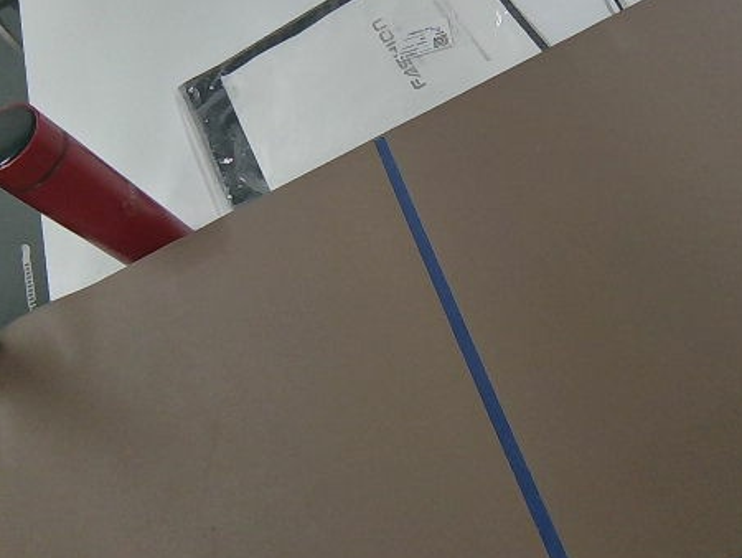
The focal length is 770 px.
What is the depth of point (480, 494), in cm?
49.0
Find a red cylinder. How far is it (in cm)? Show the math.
Pixel: (70, 179)
Endpoints: (52, 220), (100, 159)
Size in the image = √((100 - 52)² + (220 - 159)²) = 78 px
Real size ≈ 6.0 cm
Depth = focal length × real size / size in the image = 770 × 6.0 / 78 = 59.2 cm
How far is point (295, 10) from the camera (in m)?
0.89
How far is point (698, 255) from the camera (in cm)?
52.3
